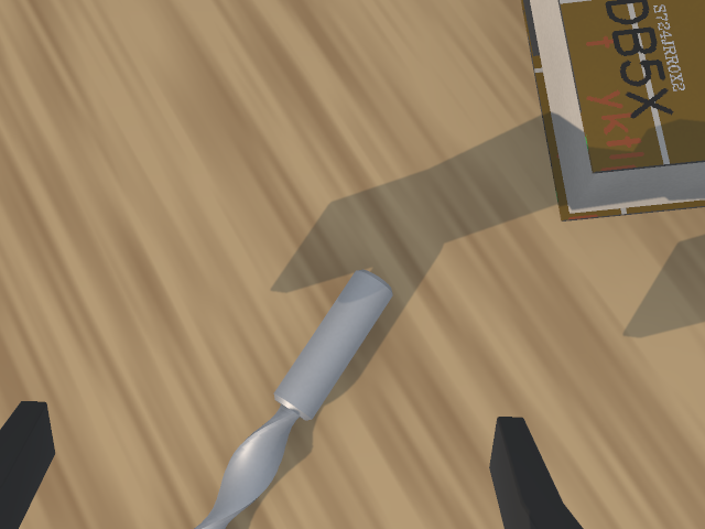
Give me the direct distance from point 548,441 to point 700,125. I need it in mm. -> About 74 mm, straight-line.
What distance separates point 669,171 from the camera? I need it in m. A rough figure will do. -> Its depth is about 0.17 m.
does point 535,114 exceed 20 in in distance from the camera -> No.
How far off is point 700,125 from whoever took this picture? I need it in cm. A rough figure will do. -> About 16 cm.
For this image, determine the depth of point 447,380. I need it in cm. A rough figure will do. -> About 18 cm.
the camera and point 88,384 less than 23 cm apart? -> Yes.
